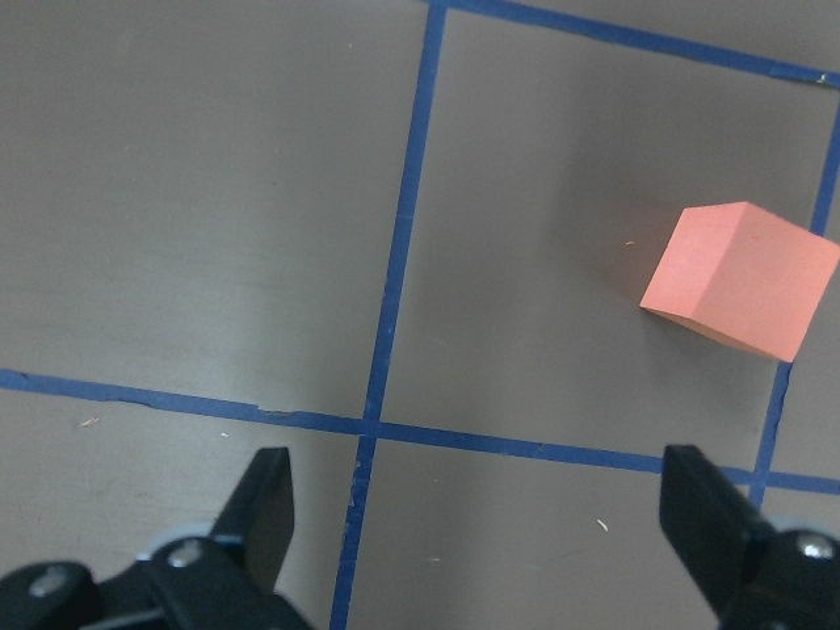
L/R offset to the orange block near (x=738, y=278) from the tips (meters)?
0.134 right
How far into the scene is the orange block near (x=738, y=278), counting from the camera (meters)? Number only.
0.297
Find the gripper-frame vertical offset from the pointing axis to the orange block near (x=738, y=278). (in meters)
0.026 up
